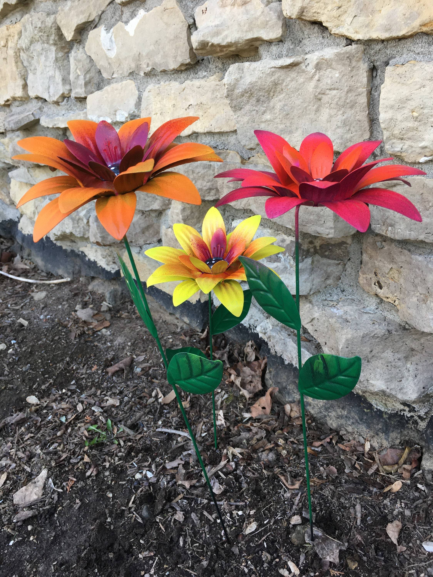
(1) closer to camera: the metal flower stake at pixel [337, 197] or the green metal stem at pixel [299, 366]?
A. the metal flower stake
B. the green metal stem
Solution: A
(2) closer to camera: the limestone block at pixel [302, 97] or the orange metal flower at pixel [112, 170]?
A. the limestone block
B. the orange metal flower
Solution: B
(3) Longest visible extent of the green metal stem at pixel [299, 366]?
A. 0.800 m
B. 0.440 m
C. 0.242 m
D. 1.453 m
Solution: B
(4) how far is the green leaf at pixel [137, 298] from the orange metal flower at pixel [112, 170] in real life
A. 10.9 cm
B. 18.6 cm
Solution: B
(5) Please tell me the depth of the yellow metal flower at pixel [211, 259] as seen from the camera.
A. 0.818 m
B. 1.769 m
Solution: A
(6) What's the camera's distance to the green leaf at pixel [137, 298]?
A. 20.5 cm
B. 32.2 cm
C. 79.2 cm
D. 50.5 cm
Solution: C
